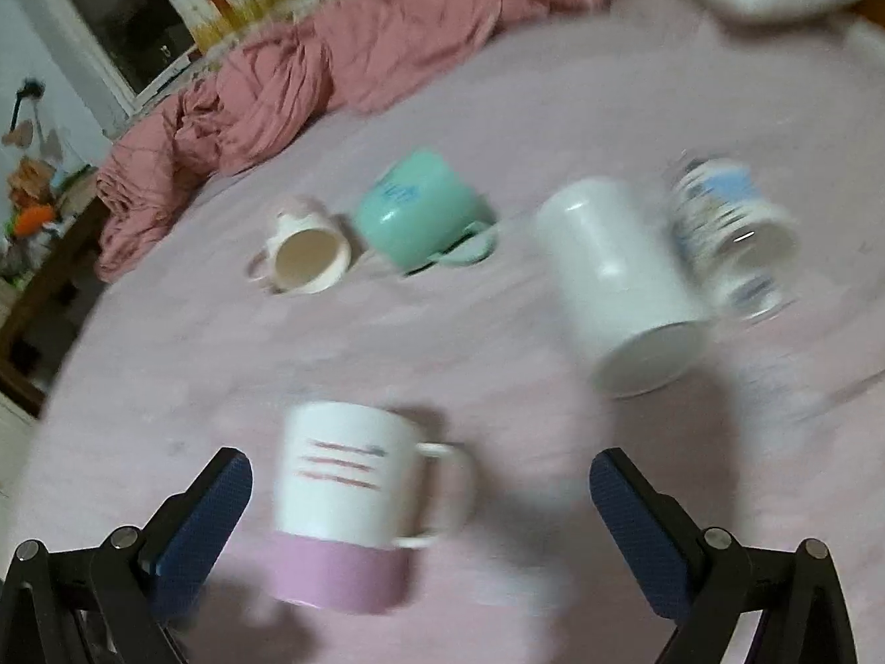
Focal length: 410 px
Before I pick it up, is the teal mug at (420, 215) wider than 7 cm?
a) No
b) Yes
b) Yes

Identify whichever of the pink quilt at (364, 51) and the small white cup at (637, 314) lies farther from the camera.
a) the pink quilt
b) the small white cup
a) the pink quilt

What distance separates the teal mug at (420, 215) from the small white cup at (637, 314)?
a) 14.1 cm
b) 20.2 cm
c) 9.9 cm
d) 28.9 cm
b) 20.2 cm

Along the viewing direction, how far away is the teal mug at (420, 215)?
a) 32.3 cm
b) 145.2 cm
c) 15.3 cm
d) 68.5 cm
a) 32.3 cm

